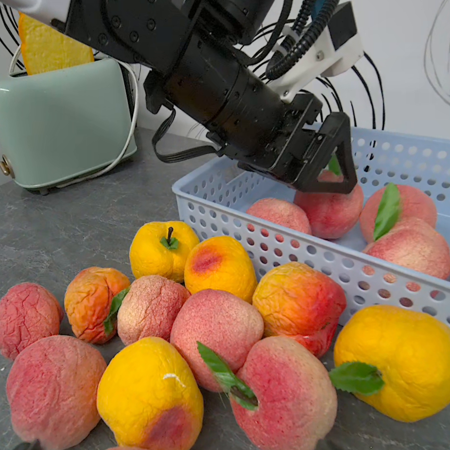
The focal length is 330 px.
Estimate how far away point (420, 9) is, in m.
0.421
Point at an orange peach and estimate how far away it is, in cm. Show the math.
Pixel: (299, 301)
Edge pixels: (256, 288), (337, 322)
Span in pixels = √((337 − 256)² + (322 − 288)²) = 88 px
Actual span ≈ 6.5 cm
Distance = focal length × actual span / span in pixels = 330 × 6.5 / 88 = 24.4 cm
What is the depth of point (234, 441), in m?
0.233
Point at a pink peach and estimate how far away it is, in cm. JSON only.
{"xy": [218, 321], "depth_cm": 22.4}
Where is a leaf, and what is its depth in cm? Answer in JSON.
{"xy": [237, 389], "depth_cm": 20.5}
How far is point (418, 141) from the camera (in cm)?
38.7
